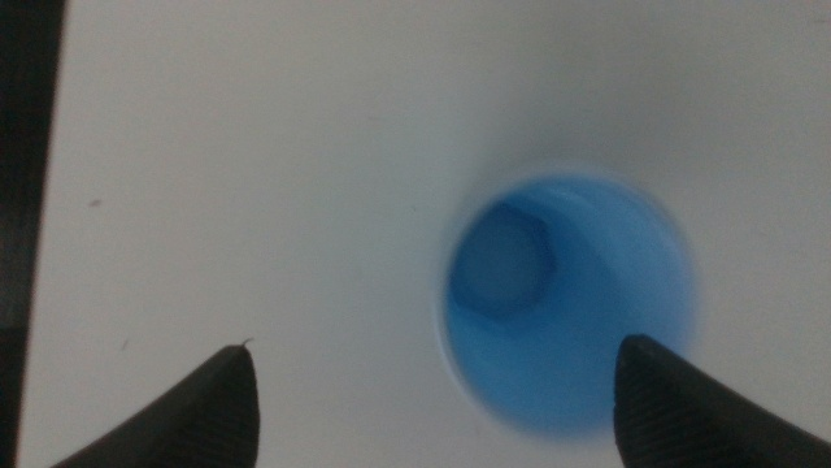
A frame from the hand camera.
fingertip-to-cup seen at [568, 304] distance: 11.6cm
